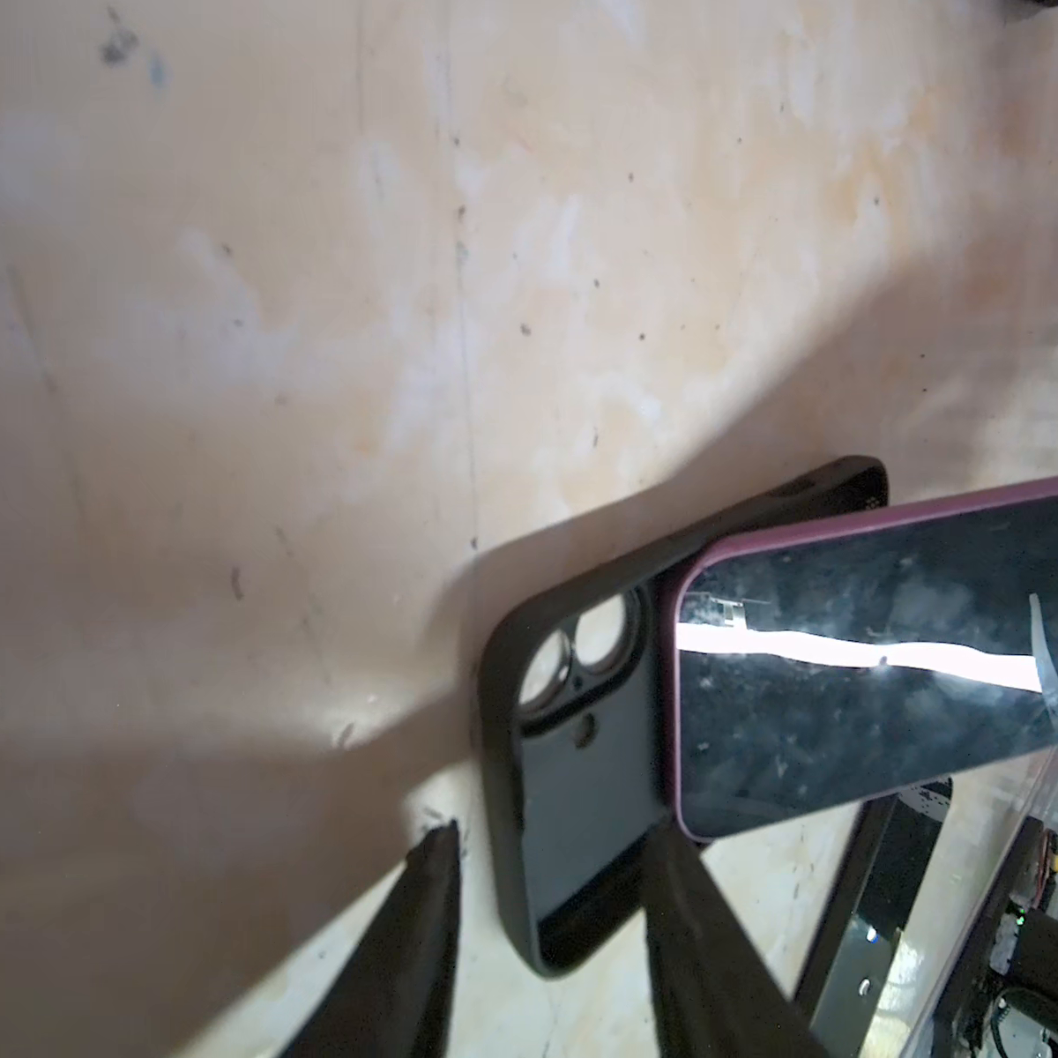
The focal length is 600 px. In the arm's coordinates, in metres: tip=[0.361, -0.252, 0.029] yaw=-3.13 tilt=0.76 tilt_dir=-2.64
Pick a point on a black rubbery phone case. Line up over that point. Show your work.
Black rubbery phone case: pixel (578, 760)
Where the gripper would land: (489, 817)
Offset right in the picture ≈ 0.022 m
Offset up in the picture ≈ 0.003 m
Picture right, in the arm's axes = (cos(yaw), sin(yaw)) = (cos(-3.13), sin(-3.13)) = (-1.000, -0.012)
Picture up, in the arm's axes = (-sin(yaw), cos(yaw)) = (0.012, -1.000)
Move = offset right × picture right + offset up × picture up = 0.022 × (-1.000, -0.012) + 0.003 × (0.012, -1.000) = (-0.022, -0.003) m
Goal = tip + move = (0.361, -0.252) + (-0.022, -0.003) = (0.339, -0.255) m
Length of the move = √((-0.022)² + (-0.003)²) = 0.022 m
Lined up to begin with (within 0.02 m)? 0.022 ≥ 0.02, so no
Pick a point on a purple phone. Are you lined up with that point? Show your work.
Purple phone: pixel (931, 659)
Where the gripper would land: (489, 817)
Offset right in the picture ≈ 0.103 m
Offset up in the picture ≈ 0.013 m
Picture right, in the arm's axes = (cos(yaw), sin(yaw)) = (cos(-3.13), sin(-3.13)) = (-1.000, -0.012)
Picture up, in the arm's axes = (-sin(yaw), cos(yaw)) = (0.012, -1.000)
Move = offset right × picture right + offset up × picture up = 0.103 × (-1.000, -0.012) + 0.013 × (0.012, -1.000) = (-0.103, -0.014) m
Goal = tip + move = (0.361, -0.252) + (-0.103, -0.014) = (0.258, -0.266) m
Length of the move = √((-0.103)² + (-0.014)²) = 0.104 m
Lined up (within 0.02 m)? 0.104 ≥ 0.02, so no
